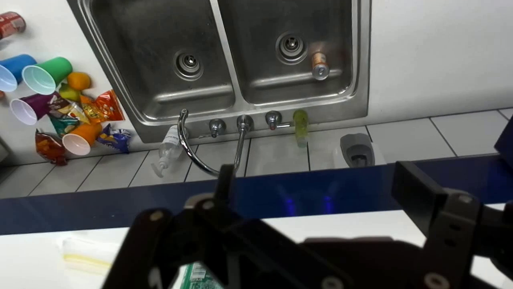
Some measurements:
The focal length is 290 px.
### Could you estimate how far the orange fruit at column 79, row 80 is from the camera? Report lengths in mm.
about 967 mm

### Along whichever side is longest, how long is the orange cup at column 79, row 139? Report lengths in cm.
about 11.3 cm

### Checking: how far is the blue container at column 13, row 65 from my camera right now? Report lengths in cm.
about 88.2 cm

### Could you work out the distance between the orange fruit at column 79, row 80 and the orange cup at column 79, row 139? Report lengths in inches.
about 7.8 in

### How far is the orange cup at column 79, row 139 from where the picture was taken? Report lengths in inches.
about 39.4 in

